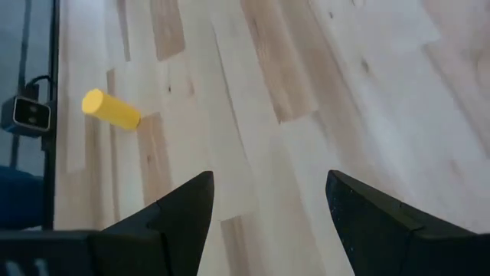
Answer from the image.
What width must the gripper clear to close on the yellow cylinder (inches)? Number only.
1.1

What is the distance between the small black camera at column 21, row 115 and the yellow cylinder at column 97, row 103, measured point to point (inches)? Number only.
6.0

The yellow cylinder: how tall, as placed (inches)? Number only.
2.4

